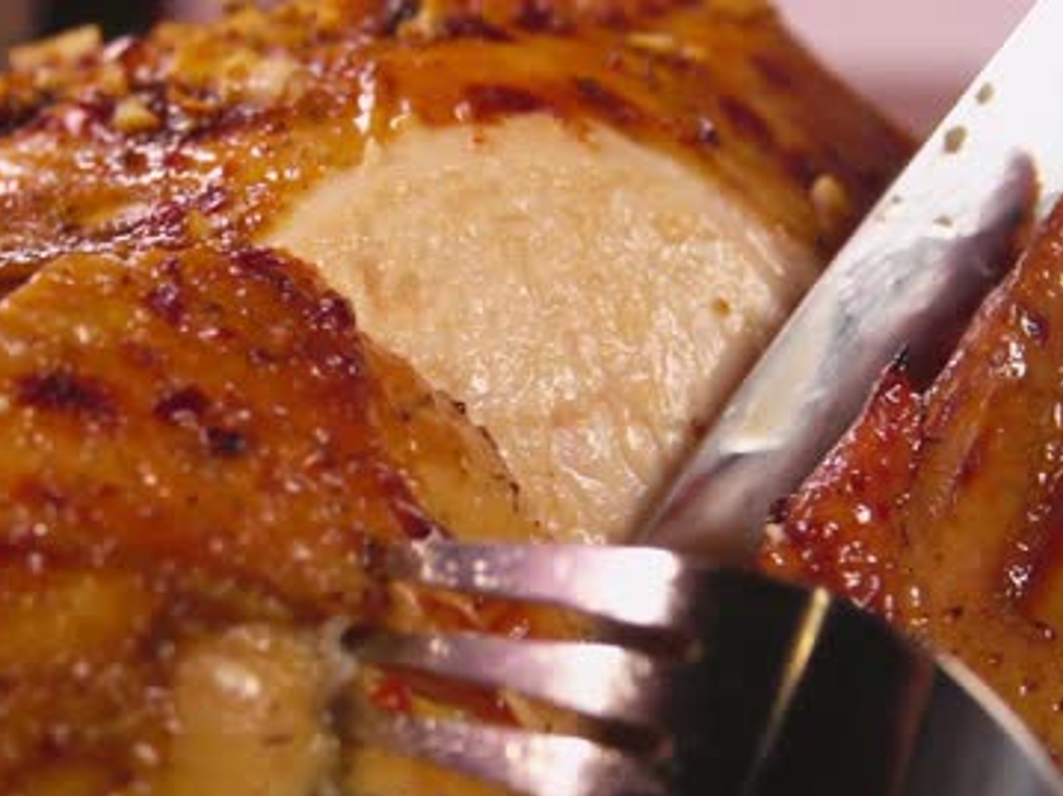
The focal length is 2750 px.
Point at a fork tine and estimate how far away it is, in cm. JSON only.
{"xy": [525, 670], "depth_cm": 26.6}
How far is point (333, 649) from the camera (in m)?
0.270
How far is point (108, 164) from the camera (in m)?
0.345
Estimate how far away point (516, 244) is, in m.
0.337
